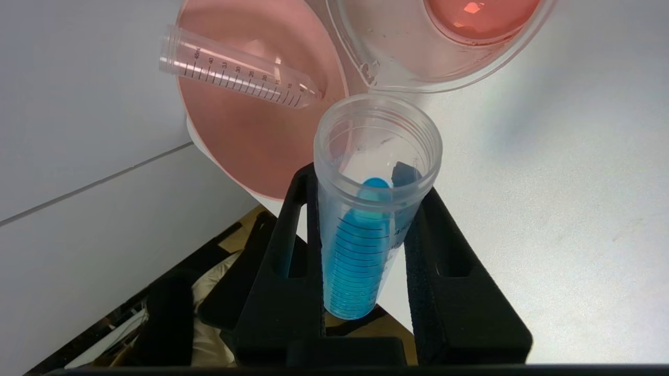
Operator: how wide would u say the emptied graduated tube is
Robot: 27 mm or so.
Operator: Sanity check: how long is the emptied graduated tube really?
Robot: I'd say 113 mm.
